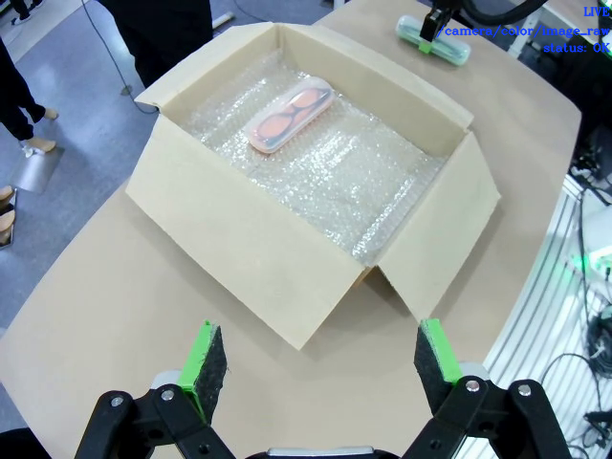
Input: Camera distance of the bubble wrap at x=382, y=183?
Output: 50.1cm
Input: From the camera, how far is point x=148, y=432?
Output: 8.4cm
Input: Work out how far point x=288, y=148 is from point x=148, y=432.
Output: 47.5cm
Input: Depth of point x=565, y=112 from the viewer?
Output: 60.1cm
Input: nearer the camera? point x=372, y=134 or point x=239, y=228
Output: point x=239, y=228
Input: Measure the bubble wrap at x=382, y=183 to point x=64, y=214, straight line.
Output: 157.8cm
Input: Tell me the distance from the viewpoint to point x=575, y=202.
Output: 68.2cm
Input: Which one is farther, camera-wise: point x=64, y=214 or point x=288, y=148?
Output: point x=64, y=214
